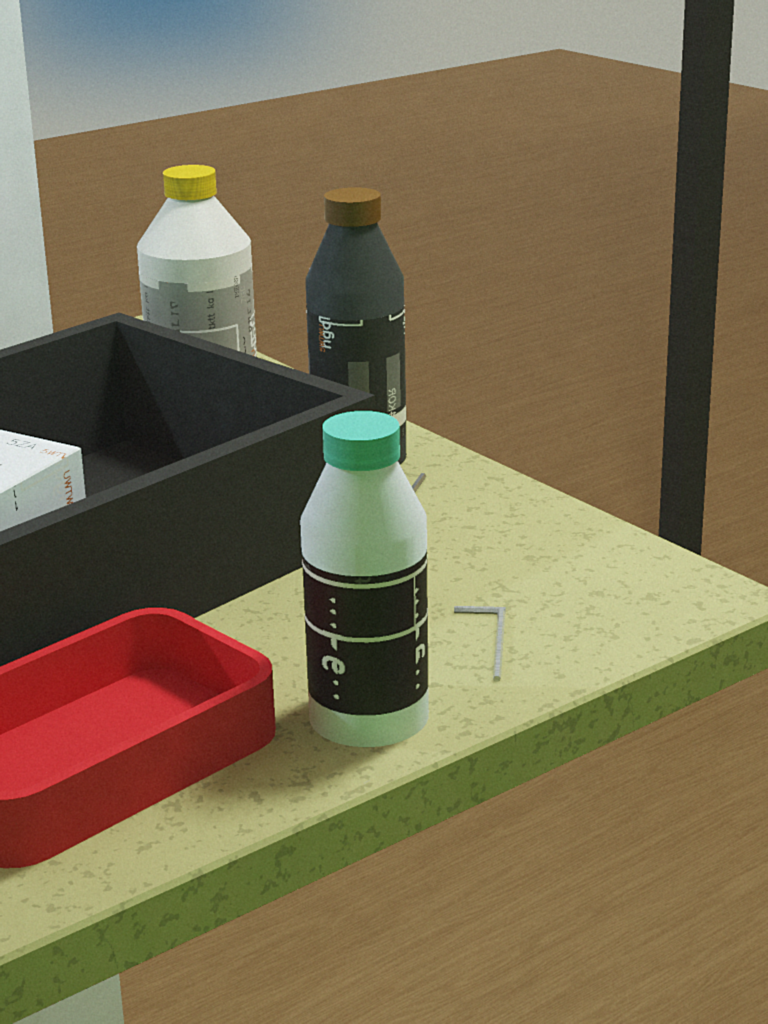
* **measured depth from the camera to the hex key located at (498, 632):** 81.4cm
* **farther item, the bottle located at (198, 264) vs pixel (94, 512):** The bottle located at (198, 264)
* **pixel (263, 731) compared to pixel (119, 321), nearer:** Pixel (263, 731)
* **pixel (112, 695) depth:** 77.0cm
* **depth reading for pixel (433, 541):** 90.9cm
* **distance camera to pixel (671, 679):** 79.9cm
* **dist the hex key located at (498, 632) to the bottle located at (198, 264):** 33.1cm
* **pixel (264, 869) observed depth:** 68.0cm
